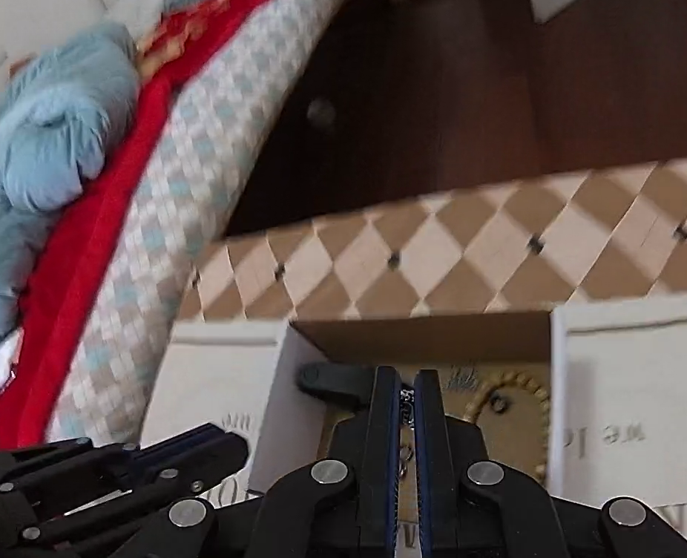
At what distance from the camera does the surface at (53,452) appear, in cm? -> 16.8 cm.
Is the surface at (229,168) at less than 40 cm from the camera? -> No.
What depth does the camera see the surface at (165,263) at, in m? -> 0.574 m.
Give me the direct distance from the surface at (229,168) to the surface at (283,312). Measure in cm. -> 35.6 cm.
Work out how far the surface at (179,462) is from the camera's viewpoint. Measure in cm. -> 16.9 cm.
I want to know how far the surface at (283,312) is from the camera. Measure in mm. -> 420 mm.
